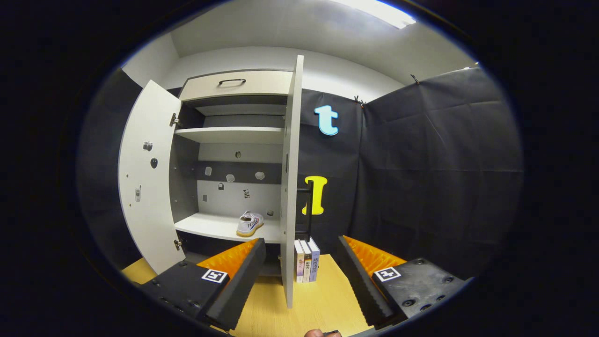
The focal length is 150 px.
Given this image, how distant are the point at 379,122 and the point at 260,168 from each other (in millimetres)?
1002

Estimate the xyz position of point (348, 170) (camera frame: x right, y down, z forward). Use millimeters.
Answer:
(403, -13, 1208)

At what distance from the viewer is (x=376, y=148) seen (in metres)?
1.073

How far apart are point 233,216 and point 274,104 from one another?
68.1 centimetres

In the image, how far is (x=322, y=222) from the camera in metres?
1.149

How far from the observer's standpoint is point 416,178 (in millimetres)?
690

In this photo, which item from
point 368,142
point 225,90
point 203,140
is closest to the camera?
point 225,90

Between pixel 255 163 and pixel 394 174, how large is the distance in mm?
881

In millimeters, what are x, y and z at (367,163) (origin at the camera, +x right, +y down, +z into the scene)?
(551, -82, 1148)

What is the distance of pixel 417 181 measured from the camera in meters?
0.679

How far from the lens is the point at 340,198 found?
3.897 ft

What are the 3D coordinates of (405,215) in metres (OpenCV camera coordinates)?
(0.637, 0.299, 0.713)

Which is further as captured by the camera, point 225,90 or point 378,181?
point 378,181

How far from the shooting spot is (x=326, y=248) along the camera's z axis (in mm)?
1167

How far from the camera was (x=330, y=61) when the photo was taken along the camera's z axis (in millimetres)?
1392

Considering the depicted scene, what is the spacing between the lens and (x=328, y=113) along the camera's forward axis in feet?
3.814

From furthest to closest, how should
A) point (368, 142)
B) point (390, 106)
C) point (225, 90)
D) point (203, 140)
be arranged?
point (368, 142), point (390, 106), point (203, 140), point (225, 90)

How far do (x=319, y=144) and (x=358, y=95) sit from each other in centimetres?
86.6

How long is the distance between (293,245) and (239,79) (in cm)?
66.9

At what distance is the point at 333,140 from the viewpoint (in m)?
1.183

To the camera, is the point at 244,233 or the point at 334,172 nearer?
the point at 244,233

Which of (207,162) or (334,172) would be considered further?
(334,172)

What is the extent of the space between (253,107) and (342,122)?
827 mm
